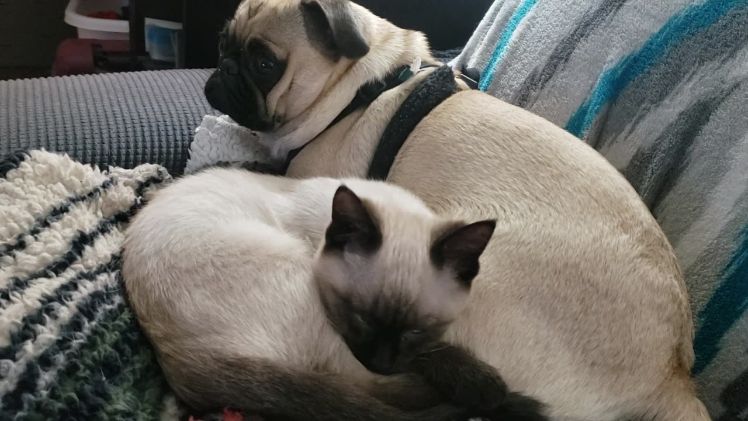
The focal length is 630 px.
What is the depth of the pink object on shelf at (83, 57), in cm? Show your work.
Edges: (54, 56), (127, 52)
Physical size ≈ 11.4 cm
Size in pixels = sqrt((127 - 54)^2 + (56 - 52)^2) = 73 px
Distance = focal length * physical size / size in pixels = 630 * 11.4 / 73 = 98.4 cm
